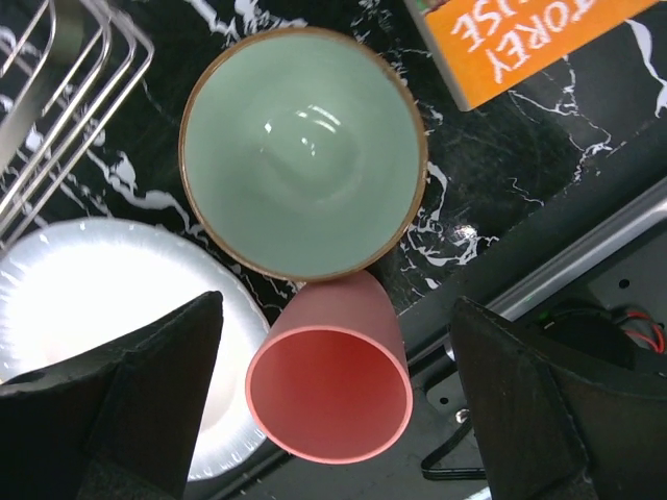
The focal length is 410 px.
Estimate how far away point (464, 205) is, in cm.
25.6
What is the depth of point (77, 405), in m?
0.07
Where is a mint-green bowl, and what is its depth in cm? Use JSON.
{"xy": [302, 141], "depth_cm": 22.6}
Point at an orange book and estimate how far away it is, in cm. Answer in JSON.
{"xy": [487, 44], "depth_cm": 20.2}
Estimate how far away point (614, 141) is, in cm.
23.5
